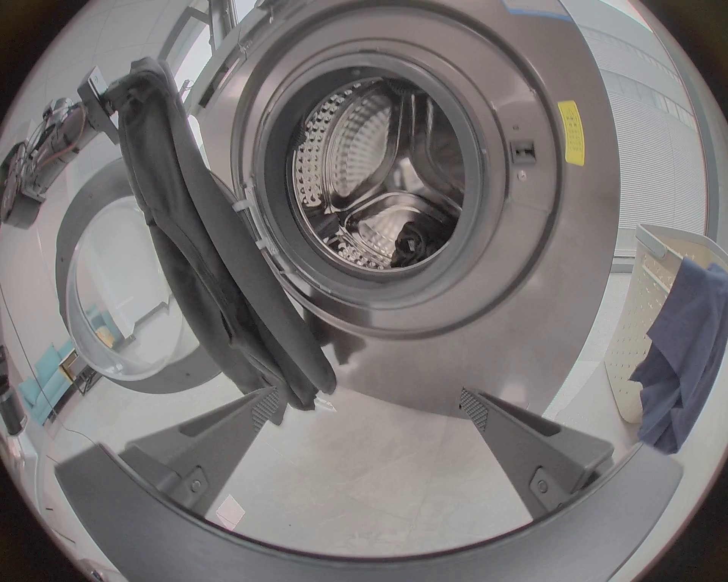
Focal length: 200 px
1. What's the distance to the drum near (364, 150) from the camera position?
Depth: 43.8 centimetres.
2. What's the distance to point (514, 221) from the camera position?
Depth: 14.8 centimetres.
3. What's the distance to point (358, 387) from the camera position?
Depth: 44.7 centimetres.
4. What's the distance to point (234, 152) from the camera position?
Depth: 25.3 centimetres.
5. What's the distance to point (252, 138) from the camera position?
Depth: 22.9 centimetres.
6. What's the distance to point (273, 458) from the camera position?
Depth: 35.1 centimetres.
